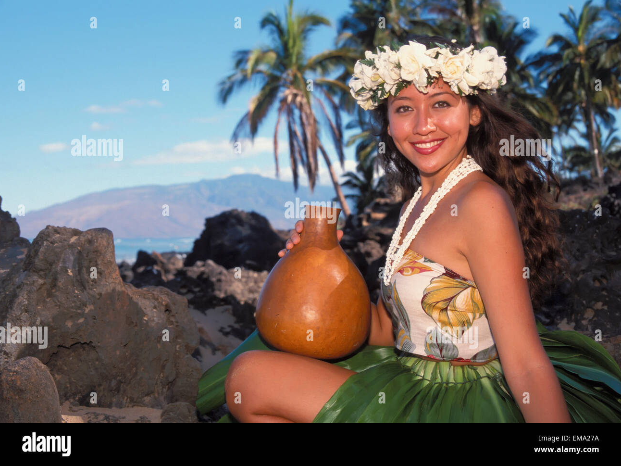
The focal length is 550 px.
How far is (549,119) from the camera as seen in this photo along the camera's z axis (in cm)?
2516

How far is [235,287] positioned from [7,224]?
13.3ft

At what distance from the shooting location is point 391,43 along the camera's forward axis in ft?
8.88

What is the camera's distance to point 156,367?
352 centimetres

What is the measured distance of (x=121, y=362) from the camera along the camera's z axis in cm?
332

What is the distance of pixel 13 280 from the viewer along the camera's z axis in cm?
313

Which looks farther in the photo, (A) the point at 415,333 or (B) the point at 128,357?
(B) the point at 128,357

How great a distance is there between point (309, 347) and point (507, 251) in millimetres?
920

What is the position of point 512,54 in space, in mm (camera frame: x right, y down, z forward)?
(9864, -8722, 26797)

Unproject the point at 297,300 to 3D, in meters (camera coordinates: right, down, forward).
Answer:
(-0.06, 0.29, 2.36)

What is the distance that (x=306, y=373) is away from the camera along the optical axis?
223 cm

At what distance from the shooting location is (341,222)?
19.4 meters

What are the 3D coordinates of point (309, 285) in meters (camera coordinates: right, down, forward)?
(0.00, 0.23, 2.37)

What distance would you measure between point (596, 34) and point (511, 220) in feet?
111

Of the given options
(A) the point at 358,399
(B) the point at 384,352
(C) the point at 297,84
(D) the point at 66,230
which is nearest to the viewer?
(A) the point at 358,399

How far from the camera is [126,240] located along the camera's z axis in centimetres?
7488

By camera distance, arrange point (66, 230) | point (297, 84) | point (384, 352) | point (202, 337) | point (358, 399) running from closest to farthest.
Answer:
point (358, 399), point (384, 352), point (66, 230), point (202, 337), point (297, 84)

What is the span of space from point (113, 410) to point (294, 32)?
23739mm

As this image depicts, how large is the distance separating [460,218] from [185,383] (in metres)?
2.37

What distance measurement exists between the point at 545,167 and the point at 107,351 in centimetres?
263

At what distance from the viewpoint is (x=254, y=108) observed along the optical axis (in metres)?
24.3
